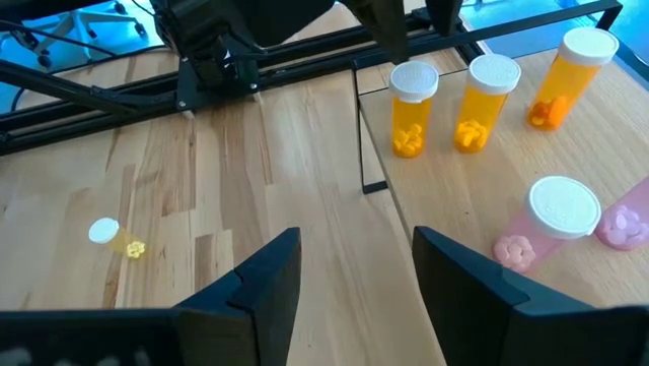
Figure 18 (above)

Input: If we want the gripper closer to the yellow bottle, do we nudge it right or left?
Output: Right
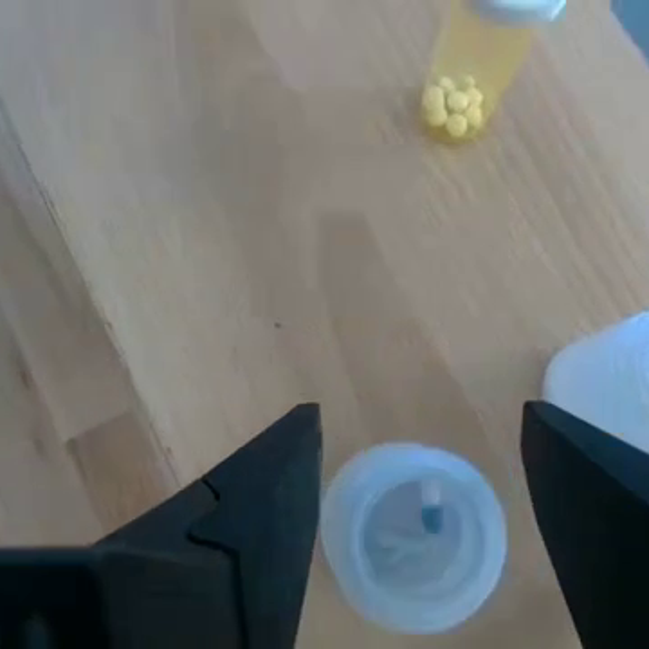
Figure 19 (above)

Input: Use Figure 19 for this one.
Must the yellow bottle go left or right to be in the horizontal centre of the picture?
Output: Left
